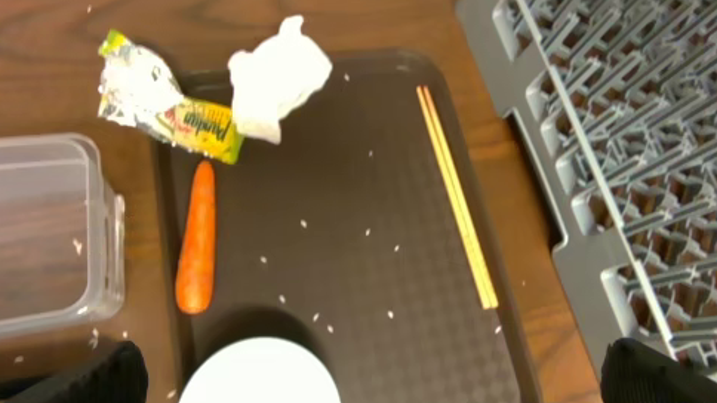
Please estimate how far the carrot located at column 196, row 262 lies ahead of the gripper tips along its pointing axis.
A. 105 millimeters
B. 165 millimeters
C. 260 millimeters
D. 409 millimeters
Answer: C
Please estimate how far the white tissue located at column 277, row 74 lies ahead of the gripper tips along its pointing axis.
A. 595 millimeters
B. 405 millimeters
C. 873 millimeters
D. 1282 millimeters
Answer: B
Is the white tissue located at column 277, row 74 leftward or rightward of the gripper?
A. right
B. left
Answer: B
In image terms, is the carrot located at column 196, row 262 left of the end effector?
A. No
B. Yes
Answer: B
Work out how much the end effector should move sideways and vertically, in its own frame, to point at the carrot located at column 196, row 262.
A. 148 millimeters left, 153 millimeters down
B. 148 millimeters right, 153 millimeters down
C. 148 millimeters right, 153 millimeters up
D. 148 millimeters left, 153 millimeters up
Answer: A
